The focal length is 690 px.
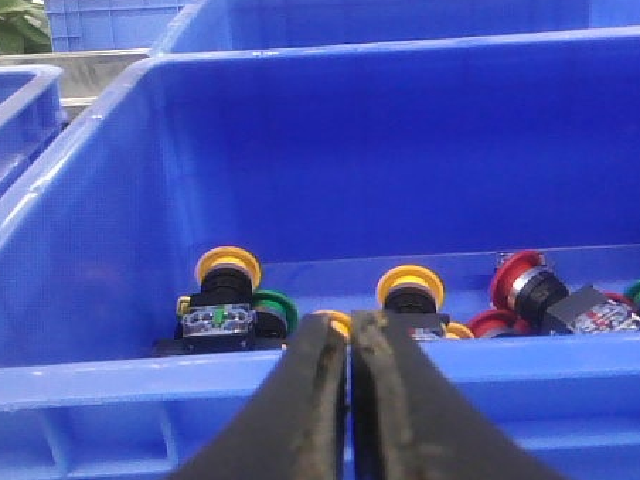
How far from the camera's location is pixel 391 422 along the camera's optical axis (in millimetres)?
85

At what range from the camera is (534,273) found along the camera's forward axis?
0.389 m

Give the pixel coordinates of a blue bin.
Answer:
(63, 360)

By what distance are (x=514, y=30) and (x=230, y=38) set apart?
315 mm

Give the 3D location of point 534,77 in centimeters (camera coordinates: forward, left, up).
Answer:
(44.7, -14.1, 10.7)

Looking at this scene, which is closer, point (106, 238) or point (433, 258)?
point (106, 238)

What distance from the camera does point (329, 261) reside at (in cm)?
51.9

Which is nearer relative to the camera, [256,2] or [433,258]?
[433,258]

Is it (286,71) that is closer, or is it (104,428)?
(104,428)

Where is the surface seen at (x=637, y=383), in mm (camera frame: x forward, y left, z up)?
(180, -82, -37)

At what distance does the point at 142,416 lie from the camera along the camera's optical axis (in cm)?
18.3

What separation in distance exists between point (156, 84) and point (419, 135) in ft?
0.579

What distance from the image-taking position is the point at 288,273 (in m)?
0.510

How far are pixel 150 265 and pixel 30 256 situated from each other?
0.152m

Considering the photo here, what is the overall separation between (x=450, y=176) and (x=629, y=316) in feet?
0.543

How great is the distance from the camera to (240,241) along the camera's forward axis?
1.682ft

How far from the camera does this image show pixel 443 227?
504mm

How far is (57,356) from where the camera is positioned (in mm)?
285
